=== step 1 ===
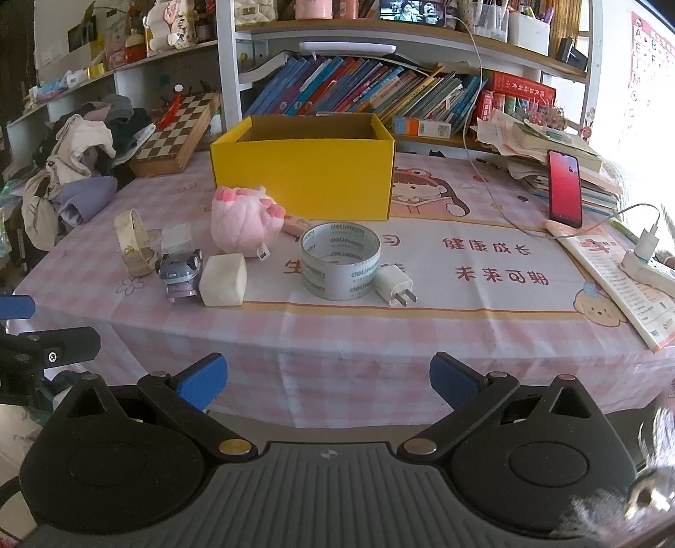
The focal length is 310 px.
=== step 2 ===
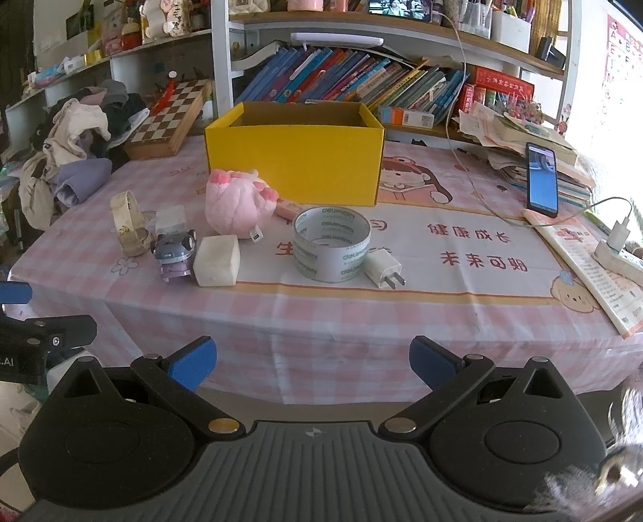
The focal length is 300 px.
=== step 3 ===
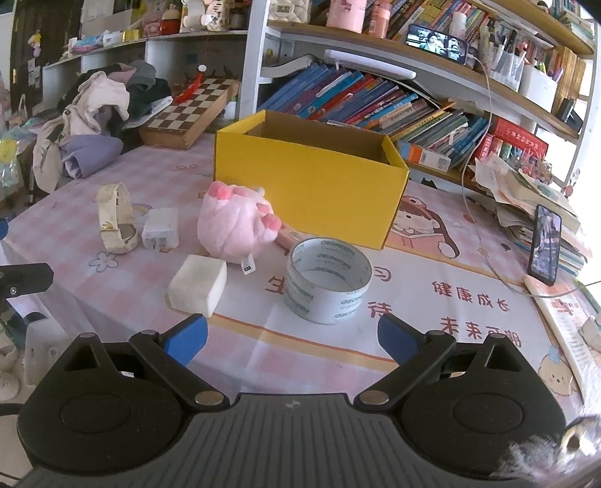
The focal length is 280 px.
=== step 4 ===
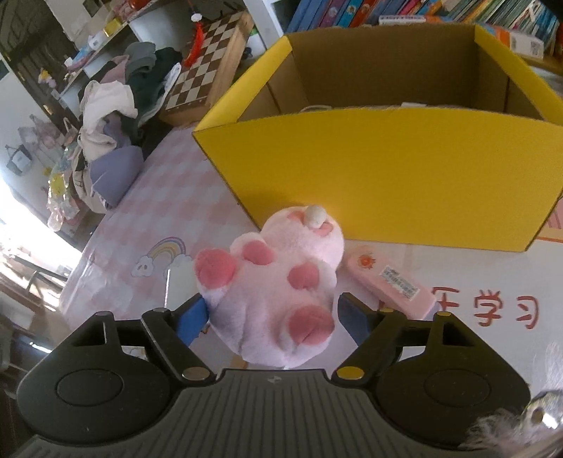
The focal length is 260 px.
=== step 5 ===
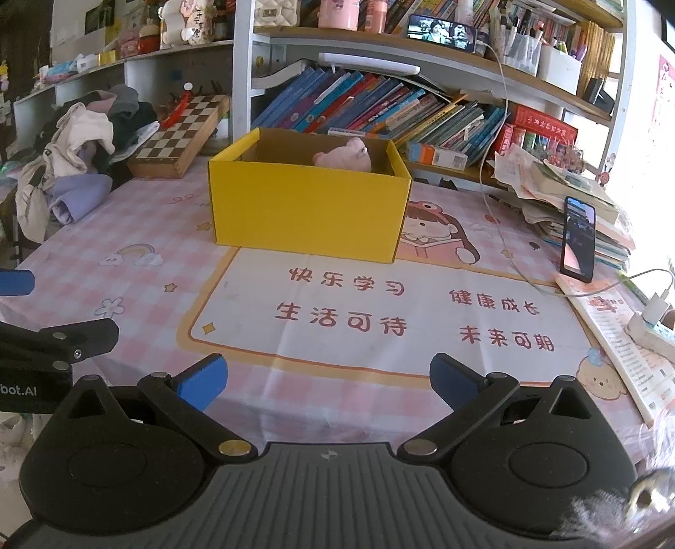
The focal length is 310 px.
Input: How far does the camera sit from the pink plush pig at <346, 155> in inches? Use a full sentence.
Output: From the viewpoint of this photo, the pink plush pig at <346, 155> is 17.2in away.
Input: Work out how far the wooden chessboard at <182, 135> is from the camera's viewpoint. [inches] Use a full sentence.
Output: The camera's distance to the wooden chessboard at <182, 135> comes out to 23.5in.
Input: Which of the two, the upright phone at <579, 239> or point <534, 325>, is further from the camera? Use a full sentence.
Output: Of the two, the upright phone at <579, 239> and point <534, 325>, the farther is the upright phone at <579, 239>.
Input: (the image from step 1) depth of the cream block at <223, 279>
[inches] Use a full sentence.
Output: The z-distance from the camera to the cream block at <223, 279> is 11.6in.
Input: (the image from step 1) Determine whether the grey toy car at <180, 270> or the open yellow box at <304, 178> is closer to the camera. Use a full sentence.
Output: Comparing how far the grey toy car at <180, 270> and the open yellow box at <304, 178> are from the camera, the nearer is the grey toy car.
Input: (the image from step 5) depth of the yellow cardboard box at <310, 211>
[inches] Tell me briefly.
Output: The yellow cardboard box at <310, 211> sits 14.4in from the camera.
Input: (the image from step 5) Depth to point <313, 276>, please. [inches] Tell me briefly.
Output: Point <313, 276> sits 14.5in from the camera.
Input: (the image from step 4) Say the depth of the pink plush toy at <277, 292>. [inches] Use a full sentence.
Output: The pink plush toy at <277, 292> lies at roughly 4.6in from the camera.
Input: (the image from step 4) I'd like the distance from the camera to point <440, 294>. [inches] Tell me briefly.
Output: The distance between the lens and point <440, 294> is 6.1in.
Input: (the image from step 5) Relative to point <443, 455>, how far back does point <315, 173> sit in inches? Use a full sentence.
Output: From the camera, point <315, 173> is more distant than point <443, 455> by 11.1in.
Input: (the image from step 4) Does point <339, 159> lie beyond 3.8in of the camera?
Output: Yes
